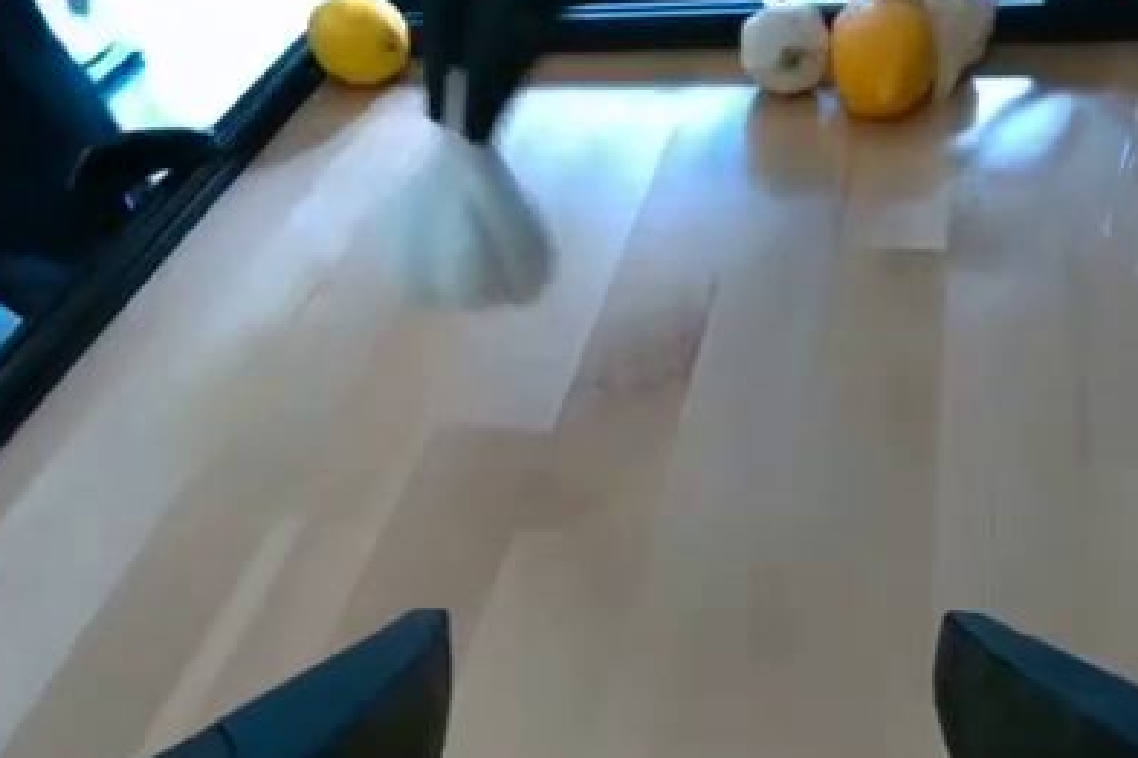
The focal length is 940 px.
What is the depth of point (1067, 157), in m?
0.43
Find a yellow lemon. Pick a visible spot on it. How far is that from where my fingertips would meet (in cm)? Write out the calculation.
Where the fingertips would meet: pixel (703, 653), depth ≈ 11.0 cm
Yellow lemon: pixel (881, 27), depth ≈ 44.8 cm
Ahead = object depth - fingertip depth = 44.8 - 11.0 = 33.8 cm
Right of the fingertips ≈ 11.8 cm
Down from the fingertips ≈ -24.1 cm
Total distance = √(ahead² + right² + down²) = √(33.8² + 11.8² + (-24.1)²) = 43.2 cm
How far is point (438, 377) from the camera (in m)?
0.39
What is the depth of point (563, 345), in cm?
39.1
